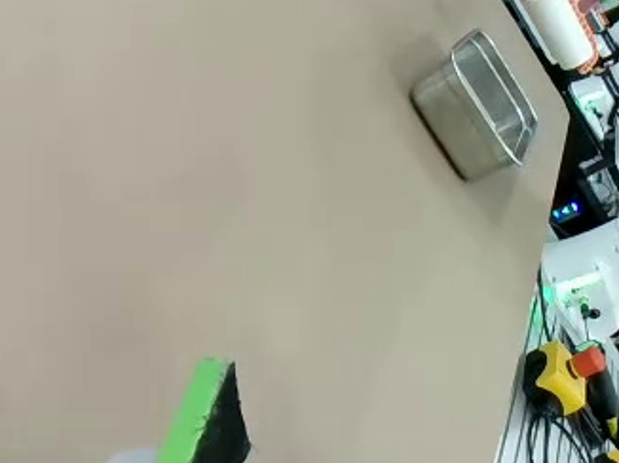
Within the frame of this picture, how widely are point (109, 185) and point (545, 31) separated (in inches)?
24.15

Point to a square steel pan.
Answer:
[479,105]

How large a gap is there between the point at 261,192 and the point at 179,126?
0.202 ft

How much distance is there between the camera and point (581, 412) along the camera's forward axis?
95.2 centimetres

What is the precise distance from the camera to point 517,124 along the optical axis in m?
0.729

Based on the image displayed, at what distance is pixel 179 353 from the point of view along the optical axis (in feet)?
0.980

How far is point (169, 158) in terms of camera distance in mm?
346

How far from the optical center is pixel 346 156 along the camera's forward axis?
48.3 cm

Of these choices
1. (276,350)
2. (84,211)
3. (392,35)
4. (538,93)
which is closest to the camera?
(84,211)

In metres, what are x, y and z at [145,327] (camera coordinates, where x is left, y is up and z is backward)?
(0.071, -0.041, -0.291)

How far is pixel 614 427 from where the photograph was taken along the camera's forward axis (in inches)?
38.79

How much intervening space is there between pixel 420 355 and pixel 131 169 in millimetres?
228

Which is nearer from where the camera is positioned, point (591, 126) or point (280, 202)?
point (280, 202)

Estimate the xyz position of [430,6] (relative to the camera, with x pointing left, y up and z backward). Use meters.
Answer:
(-0.142, 0.273, -0.796)

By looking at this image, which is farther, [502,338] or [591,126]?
[591,126]

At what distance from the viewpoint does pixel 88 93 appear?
12.60 inches

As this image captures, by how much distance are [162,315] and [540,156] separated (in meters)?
0.709

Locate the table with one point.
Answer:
(99, 95)

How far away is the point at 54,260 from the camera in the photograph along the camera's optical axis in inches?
10.59
